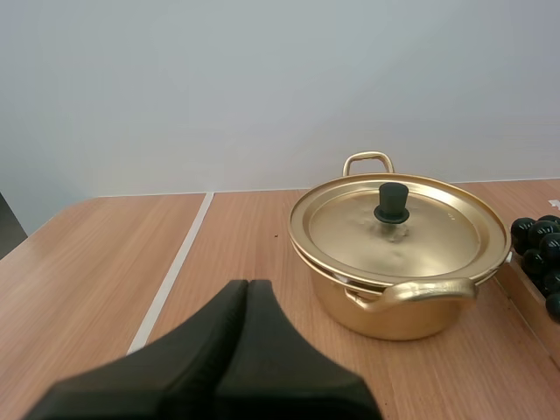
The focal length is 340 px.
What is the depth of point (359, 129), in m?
0.450
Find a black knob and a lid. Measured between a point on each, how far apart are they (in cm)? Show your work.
Black knob: pixel (391, 212), depth: about 26.7 cm
Lid: pixel (380, 229), depth: about 26.3 cm
Gap across the image: about 1.7 cm
Depth gap = 26.7 - 26.3 = 0.4 cm
Distance = sqrt(gap across the image^2 + depth gap^2) = sqrt(1.7^2 + 0.4^2) = 1.7 cm
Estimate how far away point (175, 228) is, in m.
0.425
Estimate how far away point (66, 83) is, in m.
0.433
